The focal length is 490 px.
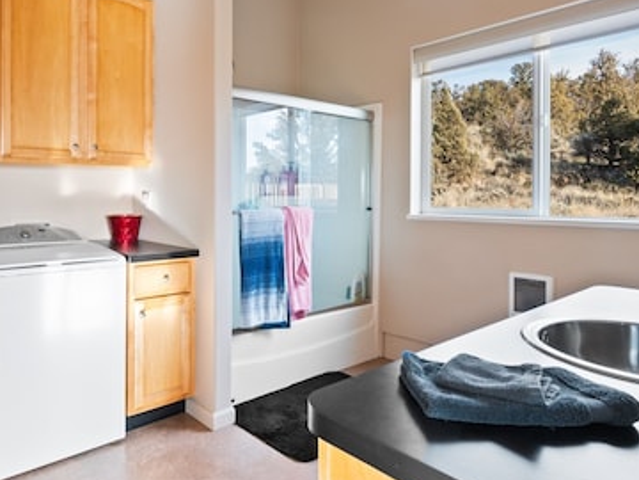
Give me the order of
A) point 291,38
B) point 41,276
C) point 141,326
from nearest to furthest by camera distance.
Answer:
point 41,276
point 141,326
point 291,38

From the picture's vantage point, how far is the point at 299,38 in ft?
12.8

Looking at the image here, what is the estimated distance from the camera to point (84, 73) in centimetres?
230

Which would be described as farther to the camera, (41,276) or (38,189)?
(38,189)

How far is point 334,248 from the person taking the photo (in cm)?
335

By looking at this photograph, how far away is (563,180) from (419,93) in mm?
985

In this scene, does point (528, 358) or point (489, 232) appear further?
point (489, 232)

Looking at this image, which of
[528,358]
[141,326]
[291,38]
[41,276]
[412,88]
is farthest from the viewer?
[291,38]

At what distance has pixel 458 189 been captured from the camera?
3284mm

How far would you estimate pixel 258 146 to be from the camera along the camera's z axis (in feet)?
9.18

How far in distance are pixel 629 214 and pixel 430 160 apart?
1.07 metres

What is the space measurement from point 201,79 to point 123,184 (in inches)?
35.2

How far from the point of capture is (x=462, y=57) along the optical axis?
315 centimetres

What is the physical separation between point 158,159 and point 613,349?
2141 millimetres

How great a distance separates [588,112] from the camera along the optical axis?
283 centimetres

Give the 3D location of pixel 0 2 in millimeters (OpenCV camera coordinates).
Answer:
(-1465, -1099, 1983)

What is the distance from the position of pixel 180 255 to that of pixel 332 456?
1749 millimetres

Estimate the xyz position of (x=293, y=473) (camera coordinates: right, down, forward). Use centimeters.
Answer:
(-13, 96, 211)

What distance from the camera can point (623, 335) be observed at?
4.93 feet

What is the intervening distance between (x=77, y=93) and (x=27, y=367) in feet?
4.40

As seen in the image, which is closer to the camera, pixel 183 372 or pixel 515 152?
pixel 183 372

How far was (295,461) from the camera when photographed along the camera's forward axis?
7.23ft

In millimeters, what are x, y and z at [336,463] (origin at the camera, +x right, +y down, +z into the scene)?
(17, 332, 775)
